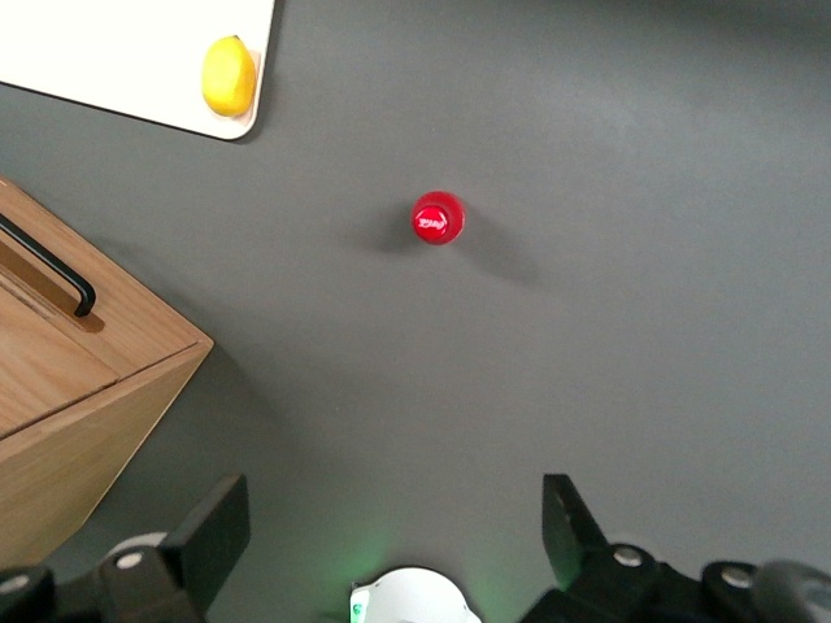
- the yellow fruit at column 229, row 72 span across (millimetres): 53
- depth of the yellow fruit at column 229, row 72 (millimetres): 527
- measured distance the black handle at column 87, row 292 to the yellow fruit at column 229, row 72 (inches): 10.7
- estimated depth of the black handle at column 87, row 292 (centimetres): 50.3
